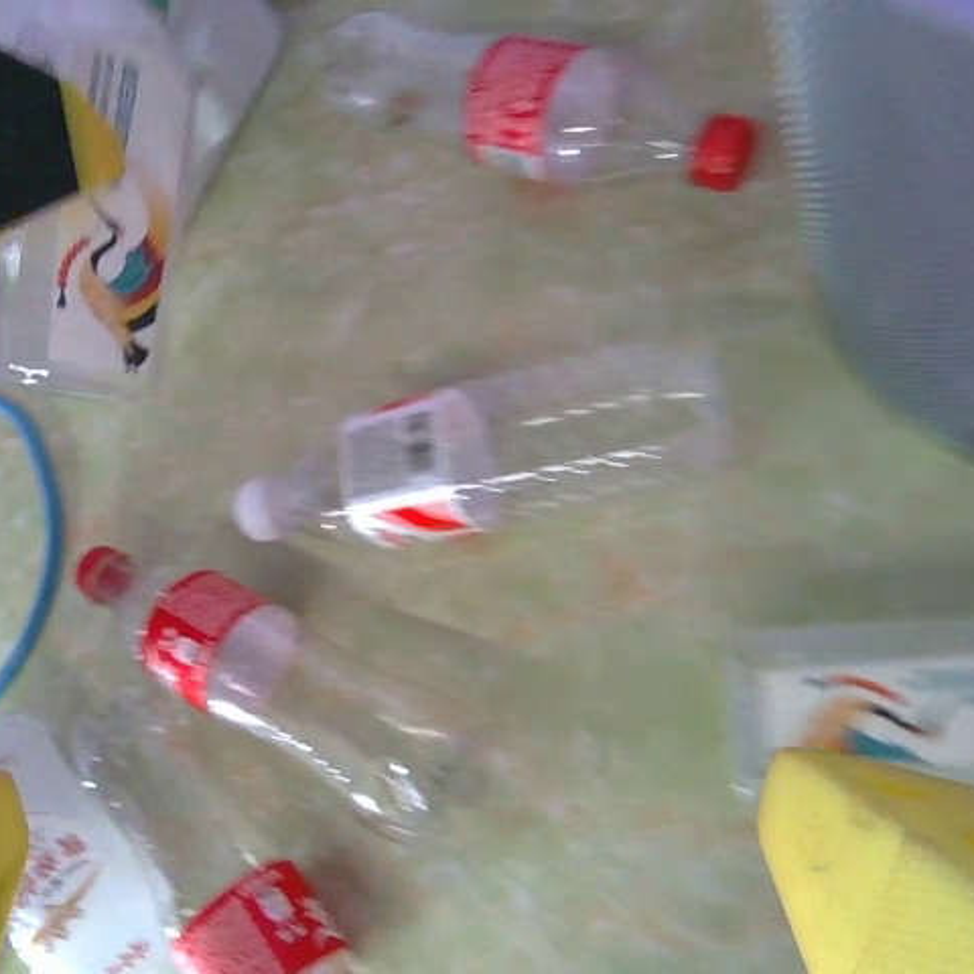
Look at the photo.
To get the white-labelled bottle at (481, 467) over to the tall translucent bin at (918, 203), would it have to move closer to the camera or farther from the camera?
closer
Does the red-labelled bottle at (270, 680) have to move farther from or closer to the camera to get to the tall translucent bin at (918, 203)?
closer
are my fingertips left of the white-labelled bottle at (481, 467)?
yes
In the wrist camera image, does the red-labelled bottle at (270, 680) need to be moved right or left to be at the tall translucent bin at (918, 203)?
right
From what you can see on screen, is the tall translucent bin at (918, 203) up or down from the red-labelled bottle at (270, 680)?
up
